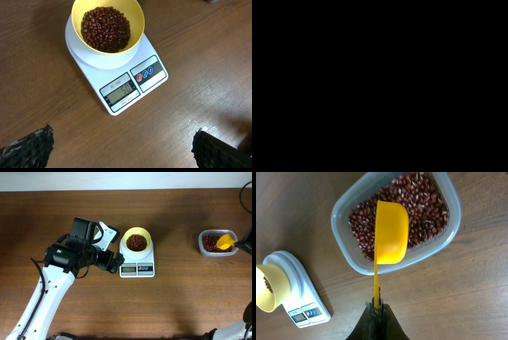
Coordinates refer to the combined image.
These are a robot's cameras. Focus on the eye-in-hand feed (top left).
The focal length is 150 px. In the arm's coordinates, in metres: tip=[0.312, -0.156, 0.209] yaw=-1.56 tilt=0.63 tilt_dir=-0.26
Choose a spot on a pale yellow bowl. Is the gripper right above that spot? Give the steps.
Pale yellow bowl: pixel (136, 21)
Where the gripper would land: (104, 116)
Gap right in the picture ~ 0.048 m
Gap up in the picture ~ 0.174 m
Picture right, in the arm's axes = (cos(yaw), sin(yaw)) = (cos(-1.56), sin(-1.56)) = (0.011, -1.000)
Picture up, in the arm's axes = (-sin(yaw), cos(yaw)) = (1.000, 0.011)
Move = gap right * picture right + gap up * picture up = 0.048 * (0.011, -1.000) + 0.174 * (1.000, 0.011) = (0.175, -0.046) m
Goal = tip + move = (0.312, -0.156) + (0.175, -0.046) = (0.487, -0.202) m
Distance to move = sqrt(0.175**2 + (-0.046)**2) = 0.181 m
Lined up (within 0.02 m)? 0.181 >= 0.02, so no
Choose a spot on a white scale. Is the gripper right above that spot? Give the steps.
White scale: pixel (136, 88)
Where the gripper would land: (104, 116)
Gap right in the picture ~ 0.064 m
Gap up in the picture ~ 0.056 m
Picture right, in the arm's axes = (cos(yaw), sin(yaw)) = (cos(-1.56), sin(-1.56)) = (0.011, -1.000)
Picture up, in the arm's axes = (-sin(yaw), cos(yaw)) = (1.000, 0.011)
Move = gap right * picture right + gap up * picture up = 0.064 * (0.011, -1.000) + 0.056 * (1.000, 0.011) = (0.057, -0.063) m
Goal = tip + move = (0.312, -0.156) + (0.057, -0.063) = (0.369, -0.219) m
Distance to move = sqrt(0.057**2 + (-0.063)**2) = 0.085 m
Lined up (within 0.02 m)? 0.085 >= 0.02, so no
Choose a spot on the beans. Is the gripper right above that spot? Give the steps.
Beans: pixel (105, 28)
Where the gripper would land: (104, 116)
Gap right in the picture ~ -0.007 m
Gap up in the picture ~ 0.160 m
Picture right, in the arm's axes = (cos(yaw), sin(yaw)) = (cos(-1.56), sin(-1.56)) = (0.011, -1.000)
Picture up, in the arm's axes = (-sin(yaw), cos(yaw)) = (1.000, 0.011)
Move = gap right * picture right + gap up * picture up = -0.007 * (0.011, -1.000) + 0.160 * (1.000, 0.011) = (0.160, 0.009) m
Goal = tip + move = (0.312, -0.156) + (0.160, 0.009) = (0.472, -0.147) m
Distance to move = sqrt(0.160**2 + 0.009**2) = 0.160 m
Lined up (within 0.02 m)? 0.160 >= 0.02, so no
